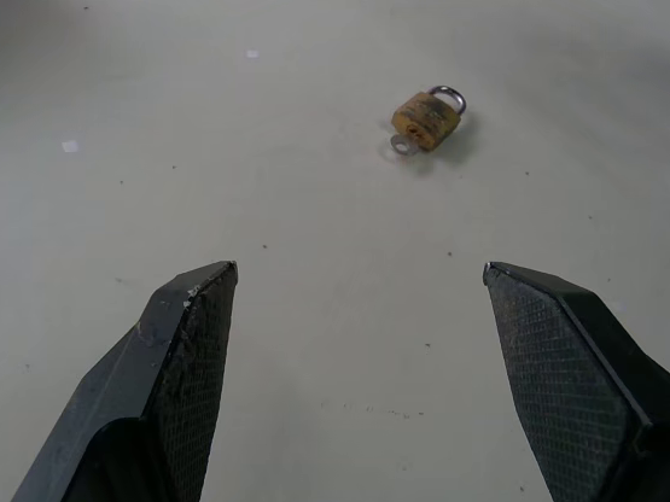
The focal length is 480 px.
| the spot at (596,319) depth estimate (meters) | 0.072 |
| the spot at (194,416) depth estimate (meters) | 0.073 |
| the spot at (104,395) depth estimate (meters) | 0.060 |
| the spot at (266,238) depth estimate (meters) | 0.166 |
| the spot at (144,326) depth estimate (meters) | 0.069 |
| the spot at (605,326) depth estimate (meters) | 0.071 |
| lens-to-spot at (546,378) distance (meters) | 0.078 |
